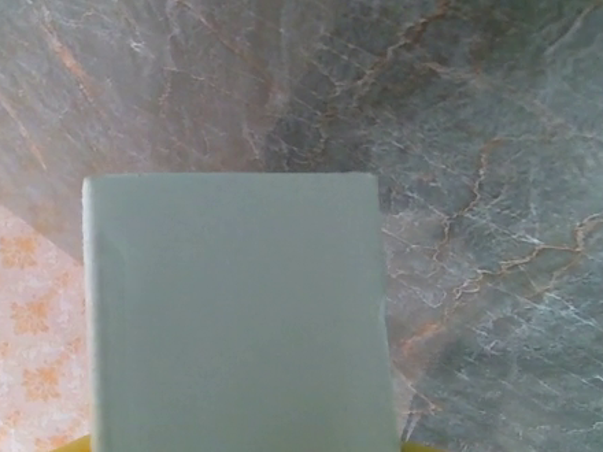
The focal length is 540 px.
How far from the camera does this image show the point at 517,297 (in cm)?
15.3

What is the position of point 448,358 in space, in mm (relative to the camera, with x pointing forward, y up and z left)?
(218, -53, -59)

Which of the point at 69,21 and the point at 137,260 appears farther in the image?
the point at 69,21

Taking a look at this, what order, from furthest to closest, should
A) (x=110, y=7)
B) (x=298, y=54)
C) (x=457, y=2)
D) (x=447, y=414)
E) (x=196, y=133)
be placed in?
(x=447, y=414) > (x=196, y=133) > (x=110, y=7) > (x=298, y=54) > (x=457, y=2)

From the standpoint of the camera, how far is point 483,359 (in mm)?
199

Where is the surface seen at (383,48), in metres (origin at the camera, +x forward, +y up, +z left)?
(0.108, 0.035, -0.016)

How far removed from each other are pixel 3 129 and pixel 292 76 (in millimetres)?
285

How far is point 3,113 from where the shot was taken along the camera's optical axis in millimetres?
308

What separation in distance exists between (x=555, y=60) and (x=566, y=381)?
12.3 cm

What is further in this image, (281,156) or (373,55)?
(281,156)

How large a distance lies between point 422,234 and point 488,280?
22mm

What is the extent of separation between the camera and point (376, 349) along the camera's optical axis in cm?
7.2

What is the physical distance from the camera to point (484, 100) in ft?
0.34

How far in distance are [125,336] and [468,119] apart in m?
0.08

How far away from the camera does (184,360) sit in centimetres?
6.7

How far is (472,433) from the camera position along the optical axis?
28.2 cm

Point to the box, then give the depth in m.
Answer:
(233, 344), 0.068 m

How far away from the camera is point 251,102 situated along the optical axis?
15.0cm
